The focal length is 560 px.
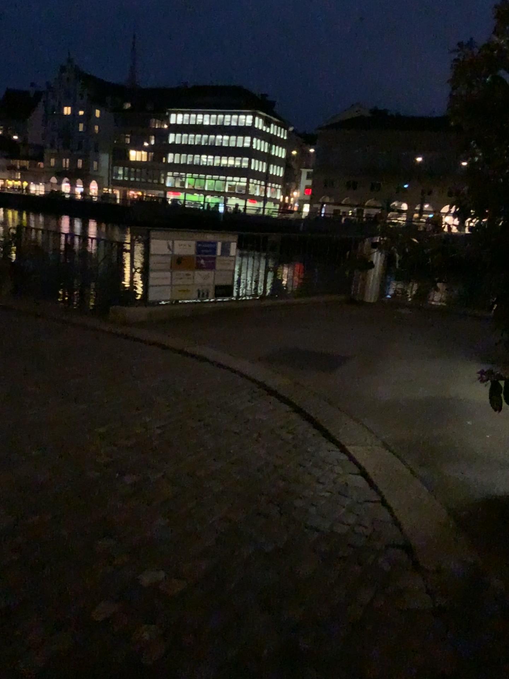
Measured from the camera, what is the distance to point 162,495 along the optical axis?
277 centimetres

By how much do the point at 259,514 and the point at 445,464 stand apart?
138 cm

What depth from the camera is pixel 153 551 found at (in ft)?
7.46

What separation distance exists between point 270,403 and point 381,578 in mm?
2307

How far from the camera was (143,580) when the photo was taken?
2062 mm

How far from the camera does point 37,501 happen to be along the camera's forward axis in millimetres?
2570

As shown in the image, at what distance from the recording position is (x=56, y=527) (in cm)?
237

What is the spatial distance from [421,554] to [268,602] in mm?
793

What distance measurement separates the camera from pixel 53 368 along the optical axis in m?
4.89

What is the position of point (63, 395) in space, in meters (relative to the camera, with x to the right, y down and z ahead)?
(-1.41, 0.47, 4.17)

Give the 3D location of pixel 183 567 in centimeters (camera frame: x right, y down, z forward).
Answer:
(-27, 91, 218)

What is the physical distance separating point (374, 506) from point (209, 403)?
1.80m

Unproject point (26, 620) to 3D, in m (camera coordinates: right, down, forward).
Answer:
(-0.73, 0.93, 1.81)

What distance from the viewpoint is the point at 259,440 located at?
3.65 metres

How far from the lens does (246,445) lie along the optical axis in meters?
3.54

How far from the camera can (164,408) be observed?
13.5 ft

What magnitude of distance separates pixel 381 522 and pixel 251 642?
3.57 feet
